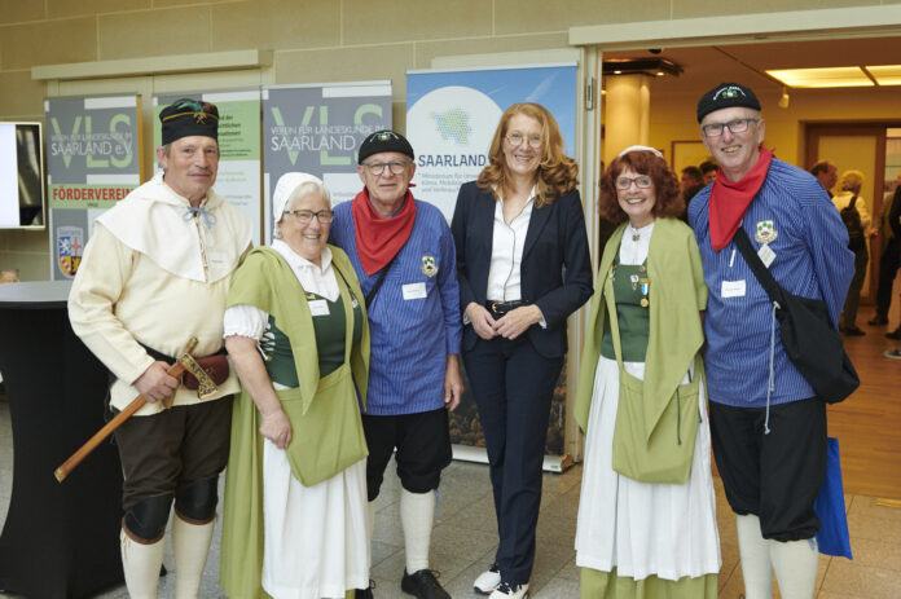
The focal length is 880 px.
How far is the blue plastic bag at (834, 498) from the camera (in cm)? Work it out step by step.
Edges: (829, 437), (844, 558)
Actual size ≈ 37.7 cm
Apparent size = √((844 − 829)² + (558 − 437)²) = 122 px
Depth = focal length × actual size / apparent size = 880 × 37.7 / 122 = 271.9 cm
